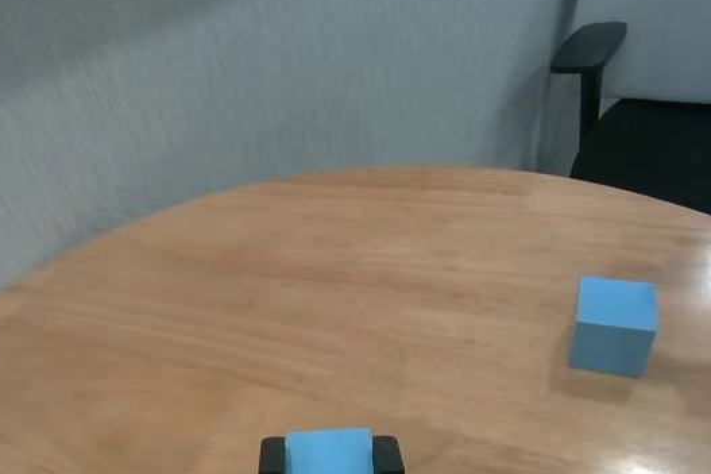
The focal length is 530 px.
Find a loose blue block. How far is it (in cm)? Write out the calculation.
Position in the image: (614, 324)
Endpoints: (608, 373), (622, 280)
Apparent size = √((622 − 608)² + (373 − 280)²) = 94 px
Real size ≈ 4.2 cm
Depth = focal length × real size / apparent size = 530 × 4.2 / 94 = 23.7 cm
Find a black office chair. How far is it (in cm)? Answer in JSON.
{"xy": [625, 103], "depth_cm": 107.9}
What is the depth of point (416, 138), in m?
0.793
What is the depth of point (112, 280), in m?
0.372
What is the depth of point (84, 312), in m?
0.350
